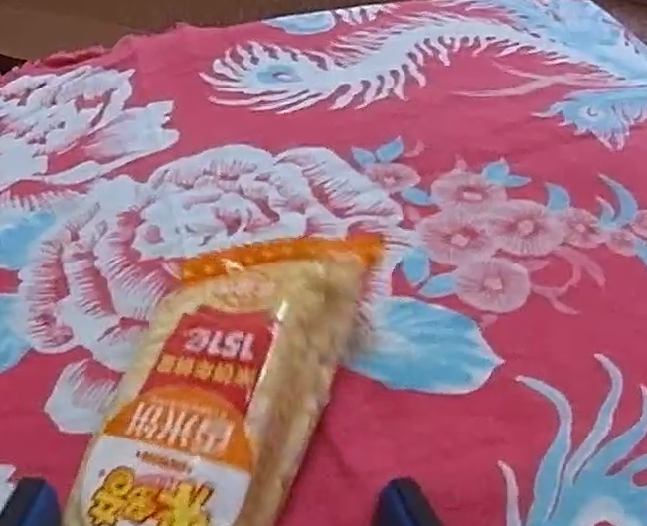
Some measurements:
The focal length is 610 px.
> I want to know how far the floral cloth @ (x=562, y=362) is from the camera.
~5.8 inches.
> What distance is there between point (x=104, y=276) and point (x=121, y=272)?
~0.2 inches.
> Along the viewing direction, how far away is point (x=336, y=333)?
~5.5 inches.
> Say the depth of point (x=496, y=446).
~5.2 inches.
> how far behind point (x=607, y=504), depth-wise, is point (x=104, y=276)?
~2.0 inches.
